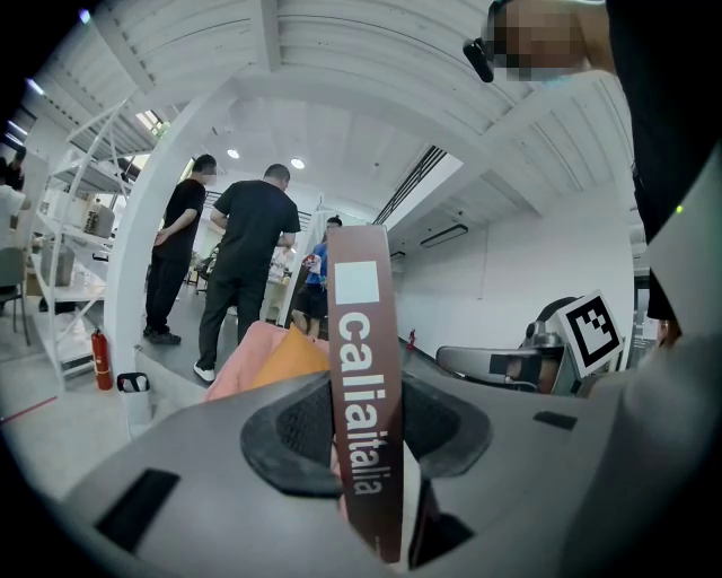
| the surface at (x=403, y=355) depth value | 3.30 m |
| distance the surface at (x=245, y=358) to the surface at (x=403, y=355) | 3.15 m |
| farther target (the surface at (x=220, y=167), the surface at (x=429, y=359)) | The surface at (x=220, y=167) |
| farther from camera (the surface at (x=350, y=199) vs the surface at (x=458, y=263)) | The surface at (x=350, y=199) |
| the surface at (x=245, y=358) distance to camera | 0.67 m |
